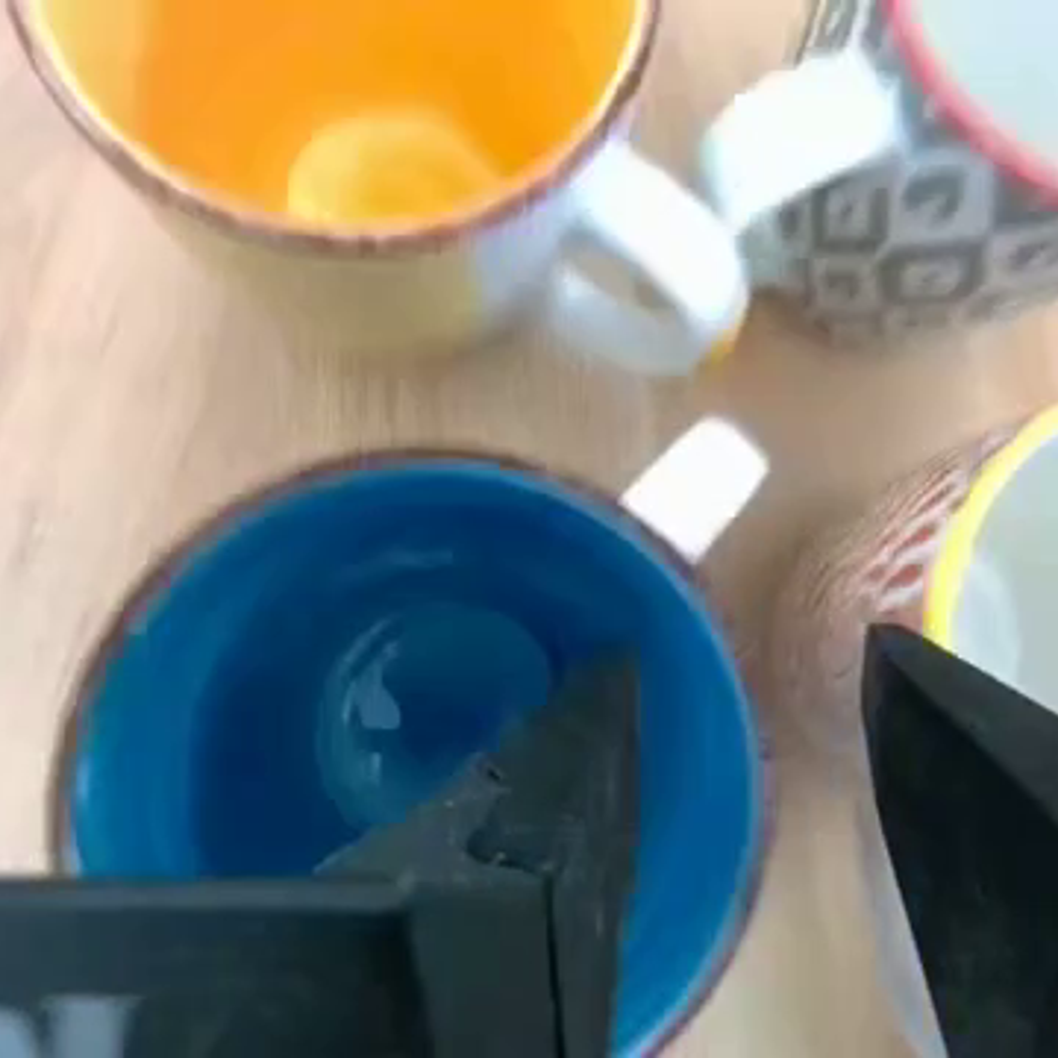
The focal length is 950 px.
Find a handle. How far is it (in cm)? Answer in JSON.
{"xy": [806, 127], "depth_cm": 14.6}
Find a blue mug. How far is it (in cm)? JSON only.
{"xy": [330, 601], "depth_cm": 13.1}
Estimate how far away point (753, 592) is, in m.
0.244
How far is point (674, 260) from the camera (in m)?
0.151
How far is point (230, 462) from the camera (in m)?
0.259
